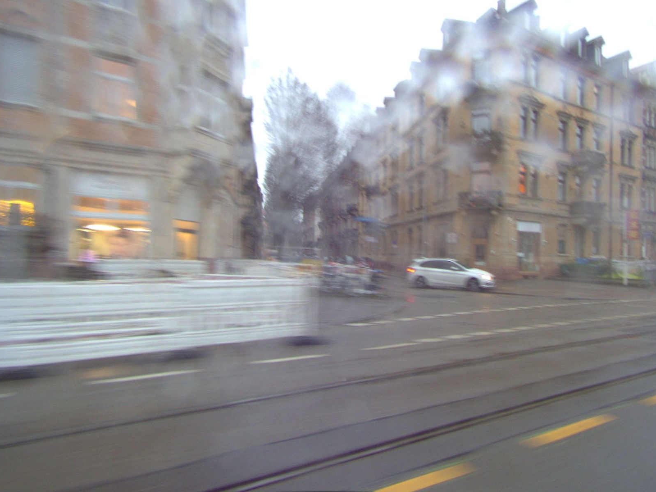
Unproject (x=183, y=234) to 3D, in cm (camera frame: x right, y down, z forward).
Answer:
(-269, -20, 752)

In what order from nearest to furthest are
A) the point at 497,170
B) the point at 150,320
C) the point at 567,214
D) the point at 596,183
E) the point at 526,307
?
the point at 150,320, the point at 526,307, the point at 497,170, the point at 567,214, the point at 596,183

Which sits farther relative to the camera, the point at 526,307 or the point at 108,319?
the point at 526,307

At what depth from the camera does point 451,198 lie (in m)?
27.3

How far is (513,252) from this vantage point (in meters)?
26.2

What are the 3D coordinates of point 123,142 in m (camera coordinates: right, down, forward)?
(-7.41, -3.60, 14.62)

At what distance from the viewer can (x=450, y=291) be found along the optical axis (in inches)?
806

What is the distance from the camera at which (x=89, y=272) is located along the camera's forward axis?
6.70 m

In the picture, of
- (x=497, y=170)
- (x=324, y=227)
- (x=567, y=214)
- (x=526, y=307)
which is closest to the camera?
(x=526, y=307)

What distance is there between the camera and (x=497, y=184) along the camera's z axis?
1015 inches

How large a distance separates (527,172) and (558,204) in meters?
4.15

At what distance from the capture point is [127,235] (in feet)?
22.9

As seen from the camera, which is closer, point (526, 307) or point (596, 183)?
point (526, 307)

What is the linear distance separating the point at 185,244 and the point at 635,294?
799 inches

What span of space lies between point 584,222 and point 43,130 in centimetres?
3380

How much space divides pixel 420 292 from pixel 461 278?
2.27 m

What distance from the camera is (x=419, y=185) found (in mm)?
34442

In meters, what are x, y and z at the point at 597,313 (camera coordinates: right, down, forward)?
(7.53, 1.82, 11.25)

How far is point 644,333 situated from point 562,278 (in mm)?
19657

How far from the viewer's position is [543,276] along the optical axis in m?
27.5

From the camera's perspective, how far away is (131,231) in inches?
277

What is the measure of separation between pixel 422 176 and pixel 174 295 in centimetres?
2847

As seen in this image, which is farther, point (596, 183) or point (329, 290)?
point (596, 183)
